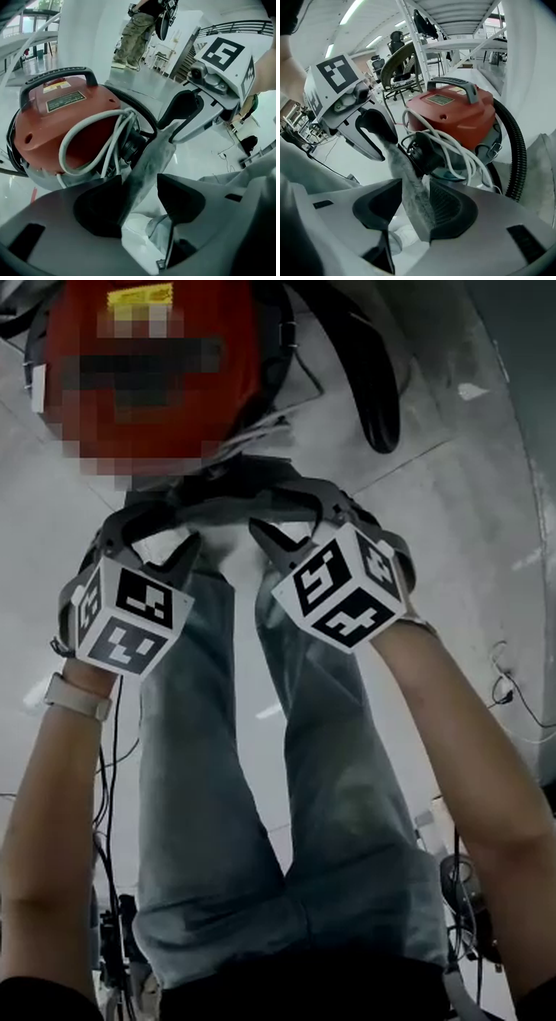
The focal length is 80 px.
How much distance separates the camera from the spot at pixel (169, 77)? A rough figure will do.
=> 2.19 m
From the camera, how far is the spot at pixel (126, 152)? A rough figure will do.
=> 0.15 m
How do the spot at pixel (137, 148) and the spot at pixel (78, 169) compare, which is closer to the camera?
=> the spot at pixel (78, 169)
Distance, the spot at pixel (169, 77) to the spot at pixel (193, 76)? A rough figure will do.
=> 2.95 m
